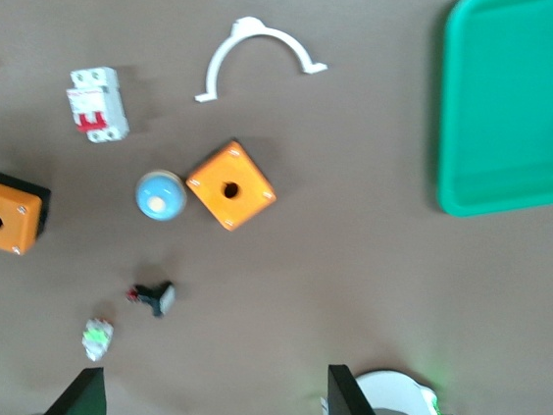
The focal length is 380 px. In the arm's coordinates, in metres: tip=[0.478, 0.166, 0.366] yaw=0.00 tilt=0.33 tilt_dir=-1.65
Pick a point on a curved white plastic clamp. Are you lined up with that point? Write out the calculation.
Curved white plastic clamp: at (249, 26)
Where the gripper would land: (236, 174)
Gap right in the picture ≈ 0.015 m
Gap up in the picture ≈ 0.154 m
Picture right, in the arm's axes = (cos(yaw), sin(yaw)) = (cos(0.00), sin(0.00)) = (1.000, 0.000)
Picture up, in the arm's axes = (-sin(yaw), cos(yaw)) = (0.000, 1.000)
Move = gap right × picture right + gap up × picture up = 0.015 × (1.000, 0.000) + 0.154 × (0.000, 1.000) = (0.015, 0.154) m
New position = tip + move = (0.478, 0.166) + (0.015, 0.154) = (0.493, 0.320) m
Length of the move = √(0.015² + 0.154²) = 0.155 m
Lined up (within 0.02 m)? 0.155 ≥ 0.02, so no
